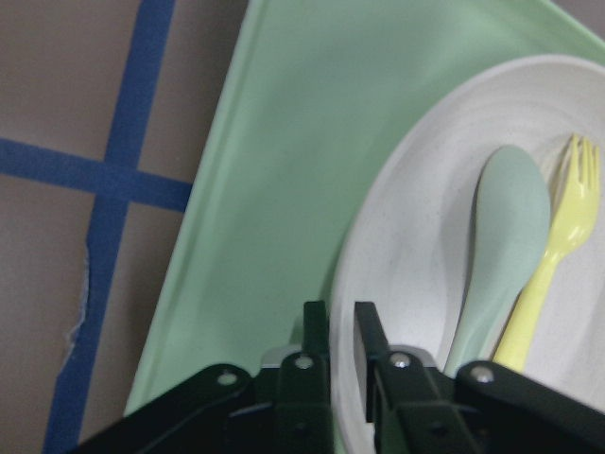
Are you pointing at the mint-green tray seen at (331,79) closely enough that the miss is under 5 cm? No.
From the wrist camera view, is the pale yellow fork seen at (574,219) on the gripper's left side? No.
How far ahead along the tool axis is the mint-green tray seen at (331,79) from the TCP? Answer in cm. 1.7
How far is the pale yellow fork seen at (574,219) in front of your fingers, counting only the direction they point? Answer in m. 0.042
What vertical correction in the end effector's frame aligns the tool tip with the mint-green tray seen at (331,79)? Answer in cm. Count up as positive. 8.9
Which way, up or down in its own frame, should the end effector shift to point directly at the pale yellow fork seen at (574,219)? up
